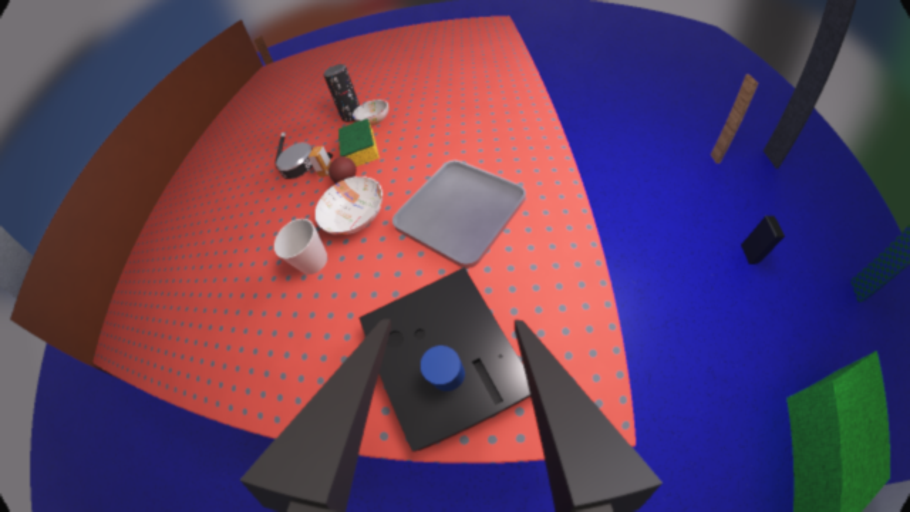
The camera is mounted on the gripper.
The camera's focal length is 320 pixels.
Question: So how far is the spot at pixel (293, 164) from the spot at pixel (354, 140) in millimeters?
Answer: 133 mm

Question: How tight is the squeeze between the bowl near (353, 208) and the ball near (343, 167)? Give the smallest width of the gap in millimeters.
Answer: 12 mm

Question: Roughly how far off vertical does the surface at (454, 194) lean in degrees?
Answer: 90°

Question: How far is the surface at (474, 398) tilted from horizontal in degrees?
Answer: 0°

